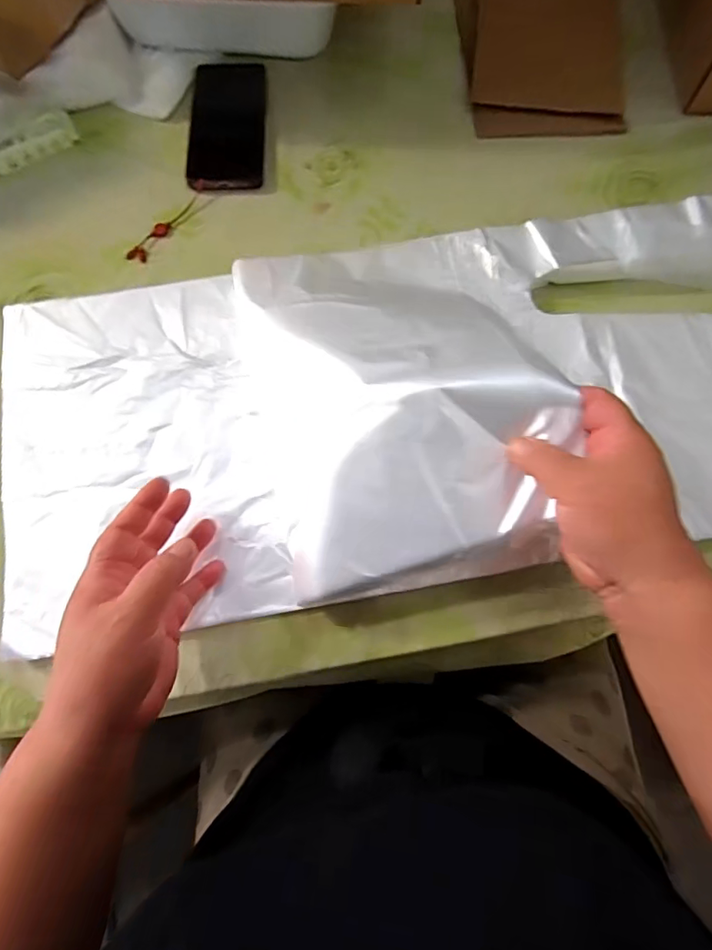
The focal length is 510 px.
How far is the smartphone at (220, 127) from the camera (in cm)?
53.9
